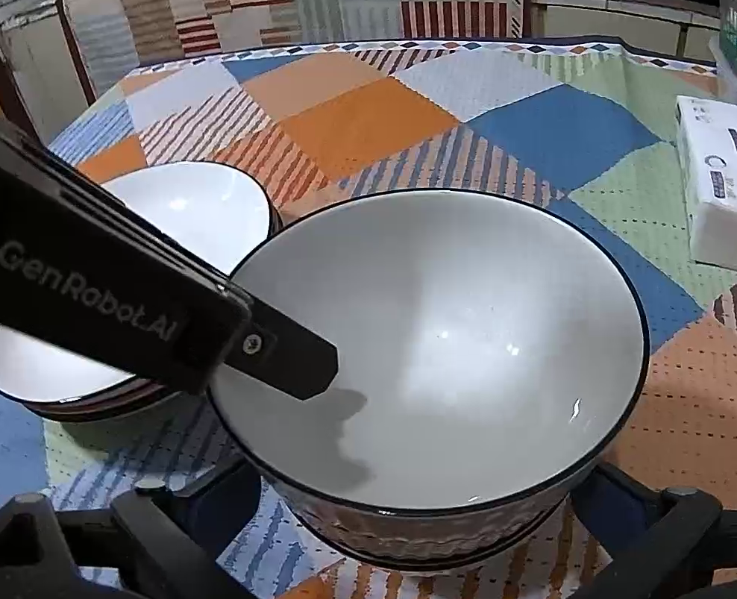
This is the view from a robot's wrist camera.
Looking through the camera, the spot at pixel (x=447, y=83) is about 50 cm away.
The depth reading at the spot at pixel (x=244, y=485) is 11 cm.
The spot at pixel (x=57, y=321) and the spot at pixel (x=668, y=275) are 32 cm apart.
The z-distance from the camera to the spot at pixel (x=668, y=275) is 30 cm.
